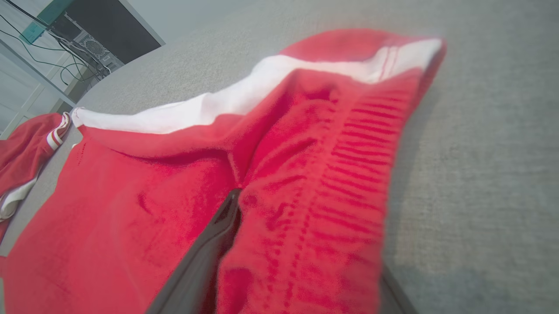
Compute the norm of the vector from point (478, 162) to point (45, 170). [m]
0.416 meters

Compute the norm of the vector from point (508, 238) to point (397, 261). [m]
0.033 meters

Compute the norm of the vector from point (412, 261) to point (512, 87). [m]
0.079 meters

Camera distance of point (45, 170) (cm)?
26.4 centimeters

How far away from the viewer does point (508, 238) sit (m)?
0.061 meters

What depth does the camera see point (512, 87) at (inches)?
3.2 inches

